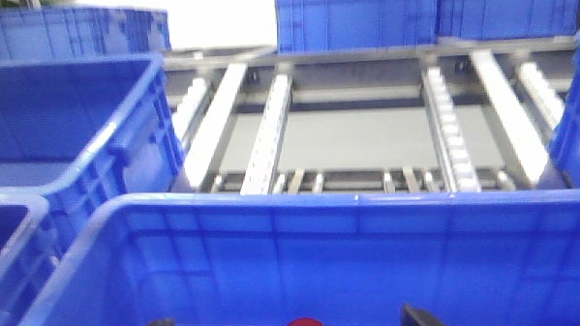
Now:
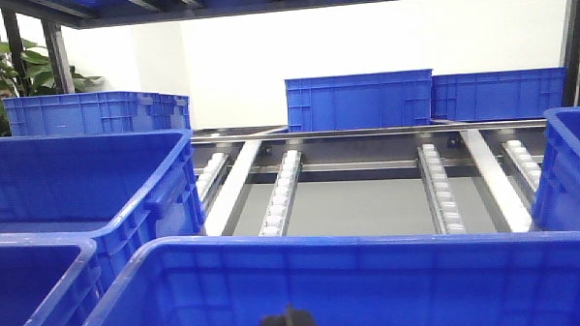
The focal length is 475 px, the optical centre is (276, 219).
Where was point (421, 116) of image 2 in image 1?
[425, 33]
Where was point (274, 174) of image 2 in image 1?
[262, 104]
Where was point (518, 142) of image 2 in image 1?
[533, 67]
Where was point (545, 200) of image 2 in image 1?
[567, 139]
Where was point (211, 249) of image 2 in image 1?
[185, 209]
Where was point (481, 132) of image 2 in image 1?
[494, 55]
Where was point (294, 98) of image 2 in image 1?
[284, 14]
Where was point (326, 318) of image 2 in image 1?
[320, 285]
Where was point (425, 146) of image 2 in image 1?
[430, 72]
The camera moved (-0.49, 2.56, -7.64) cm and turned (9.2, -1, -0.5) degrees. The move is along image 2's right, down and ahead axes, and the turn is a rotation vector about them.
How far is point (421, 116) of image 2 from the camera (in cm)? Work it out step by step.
Match in image 1: (425, 33)
Lens distortion: small
Without the rotation = (425, 33) rotated by (-9.2, 1, 0.5) degrees = (428, 117)
Parallax in x = 428 - 421 = 7 px, too small to triangulate
Depth ≈ 143.4 cm
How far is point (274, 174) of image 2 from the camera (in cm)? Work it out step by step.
Match in image 1: (262, 104)
Lens distortion: small
Without the rotation = (262, 104) rotated by (-9.2, 1, 0.5) degrees = (271, 182)
Parallax in y = 182 - 174 = 8 px, too small to triangulate
Depth ≈ 111.6 cm
